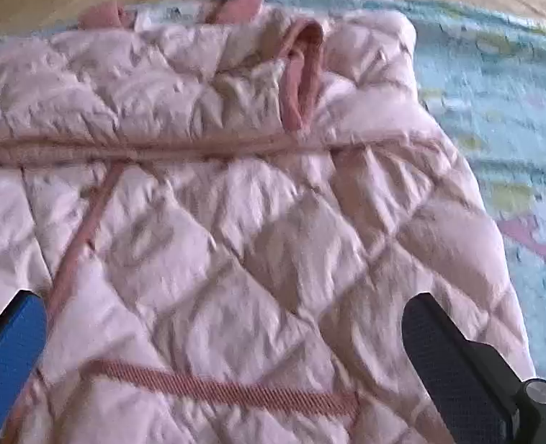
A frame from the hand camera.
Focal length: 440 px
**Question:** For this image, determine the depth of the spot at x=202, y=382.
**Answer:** 21.2cm

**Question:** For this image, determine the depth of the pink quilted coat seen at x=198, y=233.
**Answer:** 27.3cm

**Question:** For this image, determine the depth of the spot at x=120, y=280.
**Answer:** 25.6cm

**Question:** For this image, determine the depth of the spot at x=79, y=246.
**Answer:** 26.9cm

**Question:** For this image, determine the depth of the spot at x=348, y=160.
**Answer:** 30.0cm

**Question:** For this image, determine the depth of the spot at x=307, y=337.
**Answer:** 22.0cm

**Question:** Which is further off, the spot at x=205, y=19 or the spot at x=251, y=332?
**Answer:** the spot at x=205, y=19

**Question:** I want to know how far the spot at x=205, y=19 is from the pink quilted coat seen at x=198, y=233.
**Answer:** 32.3cm

